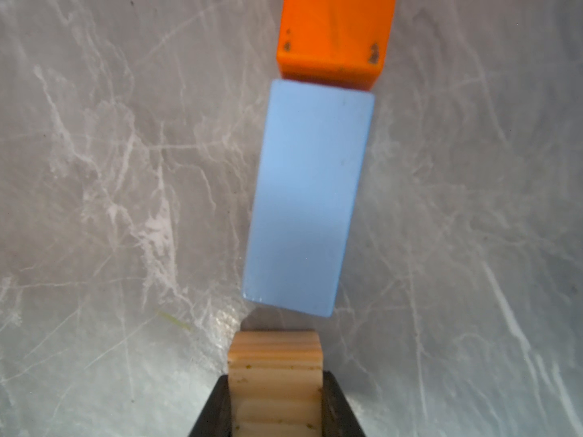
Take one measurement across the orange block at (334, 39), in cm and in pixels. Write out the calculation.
Physical size ~ 2.8 cm
Endpoints: (279, 32), (387, 46)
Apparent size = sqrt((387 - 279)**2 + (46 - 32)**2) = 109 px
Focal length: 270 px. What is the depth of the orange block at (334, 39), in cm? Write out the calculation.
Depth = focal length * physical size / apparent size = 270 * 2.8 / 109 = 6.9 cm
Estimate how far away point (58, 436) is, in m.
0.116
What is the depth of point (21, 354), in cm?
11.3
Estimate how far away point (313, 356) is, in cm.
8.3
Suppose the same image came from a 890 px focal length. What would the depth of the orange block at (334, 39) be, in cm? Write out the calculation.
Depth = focal length * physical size / apparent size = 890 * 2.8 / 109 = 22.9 cm
